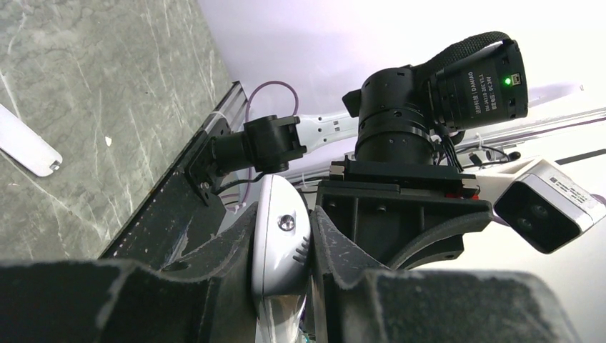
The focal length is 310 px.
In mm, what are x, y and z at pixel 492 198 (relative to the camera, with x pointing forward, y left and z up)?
(210, -131, -17)

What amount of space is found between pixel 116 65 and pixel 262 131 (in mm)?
202

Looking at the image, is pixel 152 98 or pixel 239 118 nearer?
pixel 152 98

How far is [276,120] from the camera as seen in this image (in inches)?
18.41

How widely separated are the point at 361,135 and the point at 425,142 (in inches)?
1.86

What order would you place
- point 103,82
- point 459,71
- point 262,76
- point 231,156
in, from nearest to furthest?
point 459,71 < point 103,82 < point 231,156 < point 262,76

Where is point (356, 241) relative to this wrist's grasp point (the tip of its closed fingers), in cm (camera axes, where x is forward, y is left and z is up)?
(3.3, -3.8, -2.3)

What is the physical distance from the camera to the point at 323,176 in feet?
2.79

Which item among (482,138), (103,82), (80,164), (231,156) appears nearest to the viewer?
(80,164)

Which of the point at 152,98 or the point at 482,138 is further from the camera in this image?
the point at 482,138

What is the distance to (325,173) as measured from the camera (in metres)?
0.85

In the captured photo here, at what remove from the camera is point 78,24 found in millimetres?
310

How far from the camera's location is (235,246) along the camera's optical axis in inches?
3.64

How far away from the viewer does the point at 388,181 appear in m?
0.19

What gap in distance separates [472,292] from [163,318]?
43mm

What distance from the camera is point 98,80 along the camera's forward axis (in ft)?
1.04

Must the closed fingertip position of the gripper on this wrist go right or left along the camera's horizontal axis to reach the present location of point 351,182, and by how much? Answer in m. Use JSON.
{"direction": "right", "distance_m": 0.037}

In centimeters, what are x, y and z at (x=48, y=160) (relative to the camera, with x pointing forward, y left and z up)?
(24.1, 20.1, 1.0)

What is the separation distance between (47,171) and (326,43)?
58.9 centimetres

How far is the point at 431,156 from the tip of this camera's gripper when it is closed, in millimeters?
127

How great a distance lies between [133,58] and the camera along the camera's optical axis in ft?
1.25

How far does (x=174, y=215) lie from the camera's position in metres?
0.39

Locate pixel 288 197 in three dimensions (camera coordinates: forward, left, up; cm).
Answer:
(11.4, 0.5, -0.9)

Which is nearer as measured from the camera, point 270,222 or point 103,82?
point 270,222

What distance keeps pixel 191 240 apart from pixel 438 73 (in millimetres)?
349

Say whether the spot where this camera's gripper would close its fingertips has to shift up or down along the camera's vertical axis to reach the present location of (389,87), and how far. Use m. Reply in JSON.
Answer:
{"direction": "up", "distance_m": 0.086}

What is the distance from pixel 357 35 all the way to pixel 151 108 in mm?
476
